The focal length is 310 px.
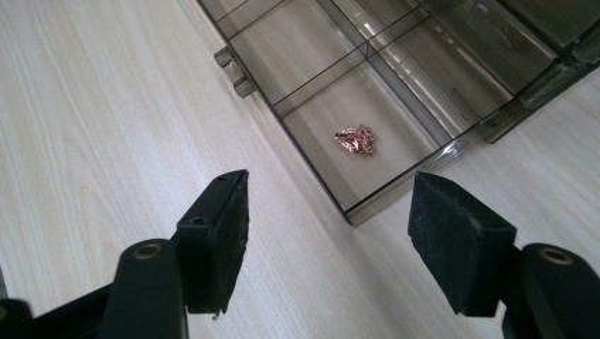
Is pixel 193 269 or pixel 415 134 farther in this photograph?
pixel 415 134

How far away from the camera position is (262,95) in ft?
0.640

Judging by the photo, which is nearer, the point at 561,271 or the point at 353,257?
the point at 561,271

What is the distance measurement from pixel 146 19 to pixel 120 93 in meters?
0.061

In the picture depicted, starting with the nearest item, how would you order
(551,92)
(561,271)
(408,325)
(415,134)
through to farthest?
(561,271) < (551,92) < (408,325) < (415,134)

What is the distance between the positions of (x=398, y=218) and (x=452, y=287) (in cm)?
8.9

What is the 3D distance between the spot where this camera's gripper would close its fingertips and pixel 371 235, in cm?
6.7

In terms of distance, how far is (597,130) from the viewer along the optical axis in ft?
0.527

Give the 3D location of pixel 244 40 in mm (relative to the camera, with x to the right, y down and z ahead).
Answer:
(-37, -88, 207)

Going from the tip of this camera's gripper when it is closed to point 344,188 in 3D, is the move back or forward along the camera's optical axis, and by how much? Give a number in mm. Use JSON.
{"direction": "forward", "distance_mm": 61}

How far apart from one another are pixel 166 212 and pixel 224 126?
64 mm

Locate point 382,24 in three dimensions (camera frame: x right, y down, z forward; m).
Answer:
(0.053, -0.092, 0.193)

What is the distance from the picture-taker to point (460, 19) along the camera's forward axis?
0.185 m

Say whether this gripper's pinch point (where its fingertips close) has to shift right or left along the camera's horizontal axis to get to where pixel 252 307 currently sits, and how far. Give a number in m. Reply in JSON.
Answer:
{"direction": "left", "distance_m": 0.034}

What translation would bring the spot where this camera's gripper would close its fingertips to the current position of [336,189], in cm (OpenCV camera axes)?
(1.2, 0.3, 6.2)

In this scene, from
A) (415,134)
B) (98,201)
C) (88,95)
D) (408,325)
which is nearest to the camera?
(408,325)

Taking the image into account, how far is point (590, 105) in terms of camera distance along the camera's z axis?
6.45 inches

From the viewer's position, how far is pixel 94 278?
18.4 cm

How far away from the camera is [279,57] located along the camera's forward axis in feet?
0.656

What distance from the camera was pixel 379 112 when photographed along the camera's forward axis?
0.181 m

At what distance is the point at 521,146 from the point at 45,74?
1.054ft

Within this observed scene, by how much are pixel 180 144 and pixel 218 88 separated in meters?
0.045

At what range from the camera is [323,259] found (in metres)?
0.167

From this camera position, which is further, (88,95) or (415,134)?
(88,95)

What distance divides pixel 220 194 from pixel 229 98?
0.130 m

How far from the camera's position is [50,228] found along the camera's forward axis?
7.73 inches

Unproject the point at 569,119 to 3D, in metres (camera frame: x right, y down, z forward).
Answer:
(0.146, -0.028, 0.164)
